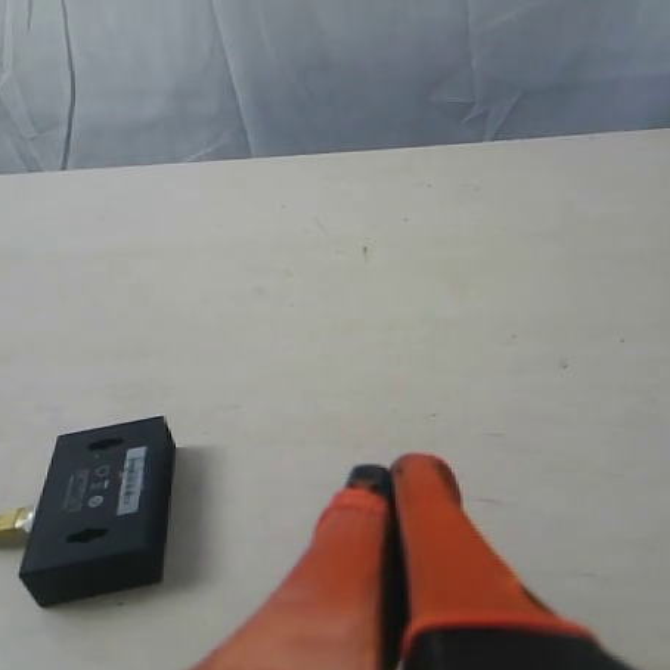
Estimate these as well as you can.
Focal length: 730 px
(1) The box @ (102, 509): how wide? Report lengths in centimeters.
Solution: 5.9
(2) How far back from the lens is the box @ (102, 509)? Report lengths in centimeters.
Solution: 32.4
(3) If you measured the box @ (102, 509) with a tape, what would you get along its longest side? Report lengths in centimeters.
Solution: 8.4
